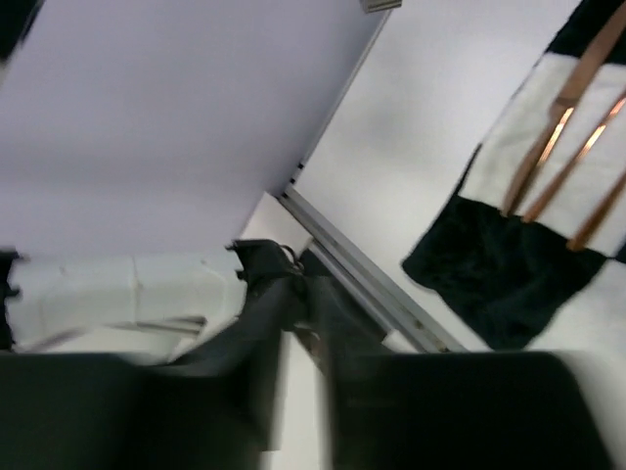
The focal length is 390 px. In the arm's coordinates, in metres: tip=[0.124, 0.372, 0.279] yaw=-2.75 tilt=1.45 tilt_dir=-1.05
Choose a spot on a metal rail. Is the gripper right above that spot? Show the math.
Metal rail: pixel (367, 278)
Where the gripper would land: (548, 368)
Gap right in the image ≈ -0.177 m
Gap up in the image ≈ 0.136 m
Image right, in the arm's axes = (cos(yaw), sin(yaw)) = (cos(-2.75), sin(-2.75)) = (-0.924, -0.382)
Image up, in the arm's axes = (-sin(yaw), cos(yaw)) = (0.382, -0.924)
Move = gap right × image right + gap up × image up = -0.177 × (-0.924, -0.382) + 0.136 × (0.382, -0.924) = (0.215, -0.058) m
Goal = tip + move = (0.124, 0.372) + (0.215, -0.058) = (0.339, 0.314) m
Distance to move = √(0.215² + (-0.058)²) = 0.223 m
Lined up (within 0.02 m)? 0.223 ≥ 0.02, so no
